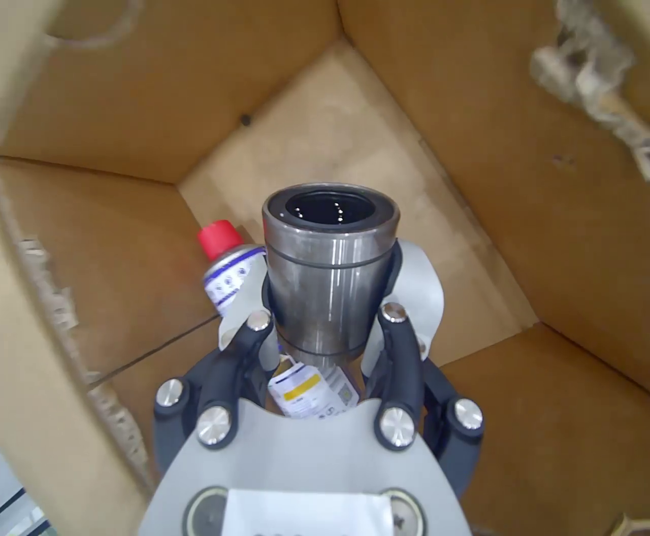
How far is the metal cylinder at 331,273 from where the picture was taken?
~0.084 m
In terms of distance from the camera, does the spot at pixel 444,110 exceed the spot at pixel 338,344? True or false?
true
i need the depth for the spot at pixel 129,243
~0.175 m
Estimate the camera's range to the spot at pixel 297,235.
~0.080 m
